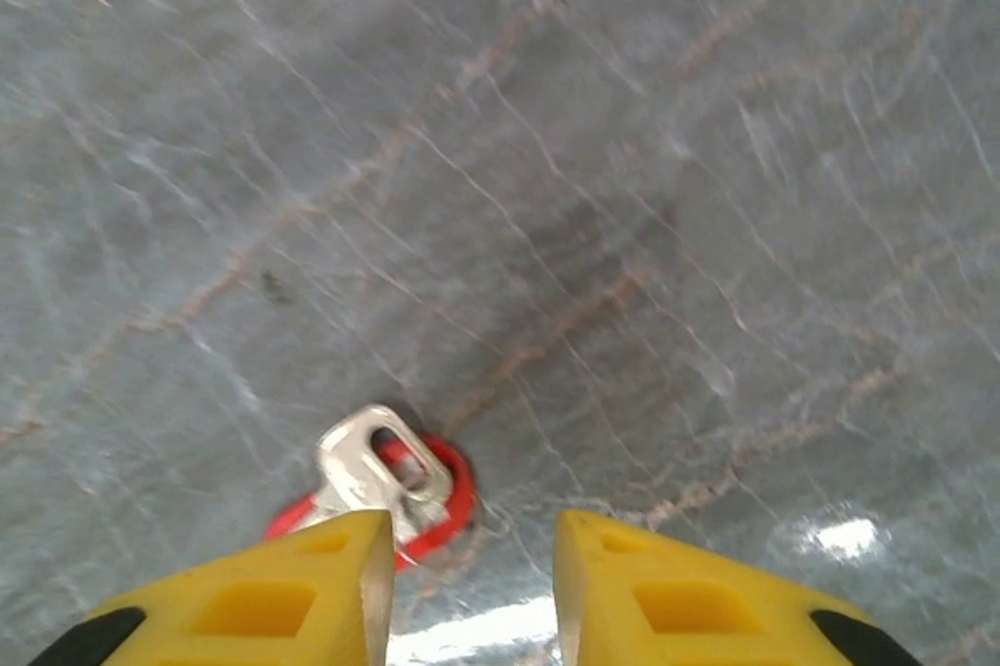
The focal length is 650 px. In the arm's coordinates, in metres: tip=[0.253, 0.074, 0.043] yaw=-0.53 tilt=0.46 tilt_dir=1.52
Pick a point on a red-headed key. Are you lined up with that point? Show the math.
Red-headed key: pixel (386, 479)
Spot straight below the gripper: (511, 471)
Error right in the image ≈ -0.024 m
Error up in the image ≈ -0.002 m
Image right, in the arm's axes = (cos(yaw), sin(yaw)) = (cos(-0.53), sin(-0.53)) = (0.863, -0.506)
Image up, in the arm's axes = (-sin(yaw), cos(yaw)) = (0.506, 0.863)
Move = error right * image right + error up * image up = -0.024 * (0.863, -0.506) + (-0.002) * (0.506, 0.863) = (-0.022, 0.010) m
Goal = tip + move = (0.253, 0.074) + (-0.022, 0.010) = (0.231, 0.084) m
Length of the move = sqrt((-0.022)^2 + 0.010^2) = 0.024 m
Lined up (within 0.02 m)? 0.024 >= 0.02, so no
